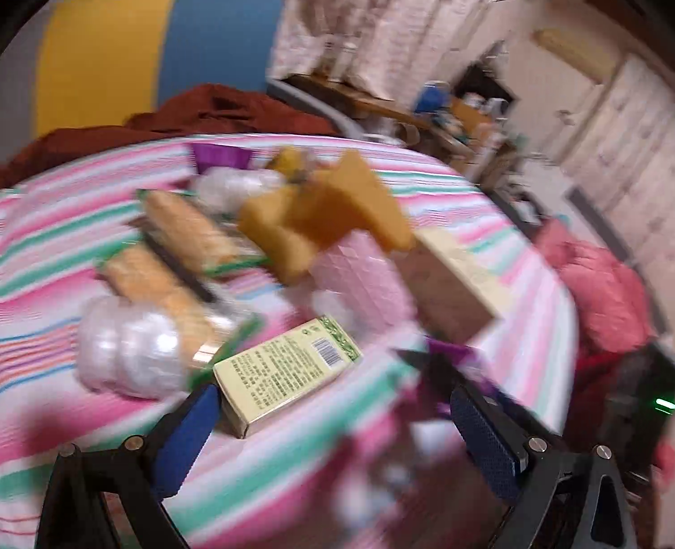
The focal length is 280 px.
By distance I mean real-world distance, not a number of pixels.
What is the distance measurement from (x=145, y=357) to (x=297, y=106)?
789 millimetres

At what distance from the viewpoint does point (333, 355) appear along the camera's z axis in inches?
5.31

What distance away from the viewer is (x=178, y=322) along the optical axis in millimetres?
123

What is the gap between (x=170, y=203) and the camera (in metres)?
0.17

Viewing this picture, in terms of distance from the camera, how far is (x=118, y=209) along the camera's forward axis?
0.18 m

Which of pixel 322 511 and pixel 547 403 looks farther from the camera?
pixel 547 403

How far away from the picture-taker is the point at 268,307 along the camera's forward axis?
0.575ft

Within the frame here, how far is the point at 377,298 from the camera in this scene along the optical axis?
0.17m

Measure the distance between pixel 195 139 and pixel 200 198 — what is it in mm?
178

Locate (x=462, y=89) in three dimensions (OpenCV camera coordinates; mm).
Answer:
(1008, -1541, 1713)

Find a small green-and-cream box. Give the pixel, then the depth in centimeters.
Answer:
[288,375], 11.8 centimeters

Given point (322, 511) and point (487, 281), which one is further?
point (487, 281)

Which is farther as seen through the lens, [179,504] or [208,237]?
[208,237]

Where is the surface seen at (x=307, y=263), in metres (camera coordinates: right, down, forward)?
(-0.020, -0.008, 0.191)

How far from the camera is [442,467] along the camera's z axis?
13.6 cm

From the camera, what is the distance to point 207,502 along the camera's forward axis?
83 millimetres

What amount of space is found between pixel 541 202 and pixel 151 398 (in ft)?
9.24

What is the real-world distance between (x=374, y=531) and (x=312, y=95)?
3.693 ft
